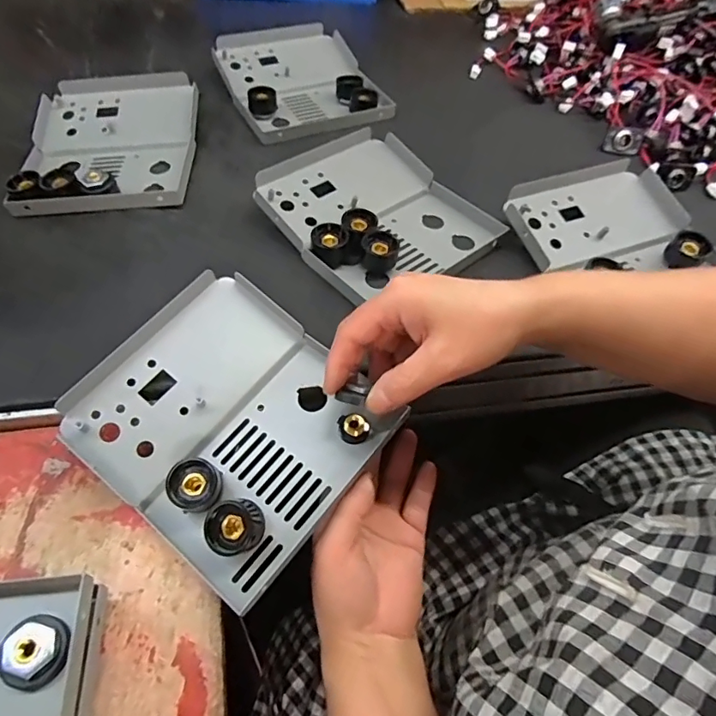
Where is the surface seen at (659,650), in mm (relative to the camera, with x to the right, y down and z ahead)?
(112, 110, 191)

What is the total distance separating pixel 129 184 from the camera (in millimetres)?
468

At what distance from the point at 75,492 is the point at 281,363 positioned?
6.12 inches

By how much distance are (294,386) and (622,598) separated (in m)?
0.217

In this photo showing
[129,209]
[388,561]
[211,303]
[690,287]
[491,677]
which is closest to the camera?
[491,677]

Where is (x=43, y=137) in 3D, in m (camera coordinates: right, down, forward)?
(-0.317, -0.221, 0.493)

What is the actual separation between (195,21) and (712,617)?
899mm

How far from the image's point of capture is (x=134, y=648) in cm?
25.8

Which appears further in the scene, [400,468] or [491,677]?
[400,468]

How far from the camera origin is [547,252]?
0.426 metres

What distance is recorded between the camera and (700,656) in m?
0.185

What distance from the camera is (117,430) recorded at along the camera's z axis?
31.0 cm

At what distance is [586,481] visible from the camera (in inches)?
18.36

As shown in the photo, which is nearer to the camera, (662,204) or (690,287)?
(690,287)

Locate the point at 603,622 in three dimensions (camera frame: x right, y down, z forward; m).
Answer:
(0.102, 0.110, 0.212)

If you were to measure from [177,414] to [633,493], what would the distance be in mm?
373

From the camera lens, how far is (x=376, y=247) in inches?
15.88

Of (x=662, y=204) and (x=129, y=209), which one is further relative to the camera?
(x=662, y=204)

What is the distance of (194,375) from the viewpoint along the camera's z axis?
13.04 inches

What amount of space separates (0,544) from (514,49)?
2.514ft

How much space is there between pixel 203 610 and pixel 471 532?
0.233 metres

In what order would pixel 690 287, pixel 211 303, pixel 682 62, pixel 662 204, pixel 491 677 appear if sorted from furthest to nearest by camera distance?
pixel 682 62 > pixel 662 204 > pixel 211 303 > pixel 690 287 > pixel 491 677

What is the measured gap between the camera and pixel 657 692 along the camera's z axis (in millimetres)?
179
